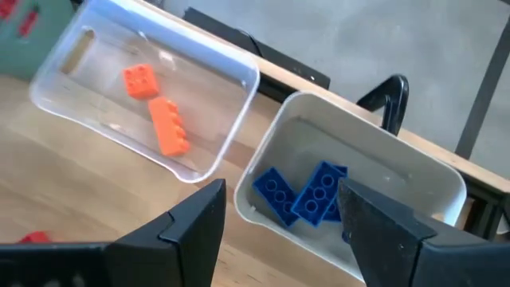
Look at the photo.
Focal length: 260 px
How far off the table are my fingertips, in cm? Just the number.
21.7
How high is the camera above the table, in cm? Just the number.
32.7
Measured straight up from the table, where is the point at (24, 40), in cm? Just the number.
5.5
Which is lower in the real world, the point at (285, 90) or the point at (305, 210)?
point at (285, 90)
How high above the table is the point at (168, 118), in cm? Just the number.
3.8
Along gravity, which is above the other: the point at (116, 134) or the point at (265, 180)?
point at (265, 180)
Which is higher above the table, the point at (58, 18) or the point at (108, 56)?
point at (58, 18)
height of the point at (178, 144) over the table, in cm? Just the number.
3.6
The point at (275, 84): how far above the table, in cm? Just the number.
1.8
